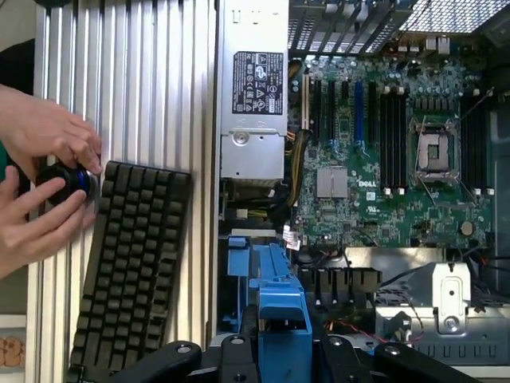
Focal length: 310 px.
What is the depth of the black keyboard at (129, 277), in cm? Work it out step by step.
Real span ≈ 12.2 cm
Opposite edges: (87, 270), (172, 286)
Span in pixels = √((172 - 87)² + (286 - 270)²) = 86 px
Distance = focal length · real span / span in pixels = 310 · 12.2 / 86 = 44.0 cm
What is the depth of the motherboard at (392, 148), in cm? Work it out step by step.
Real span ≈ 28.7 cm
Opposite edges: (392, 57), (392, 246)
Span in pixels = 246 - 57 = 189 px
Distance = focal length · real span / span in pixels = 310 · 28.7 / 189 = 47.1 cm
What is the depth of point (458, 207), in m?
0.472
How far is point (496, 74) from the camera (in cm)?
46.1
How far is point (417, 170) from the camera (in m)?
0.469
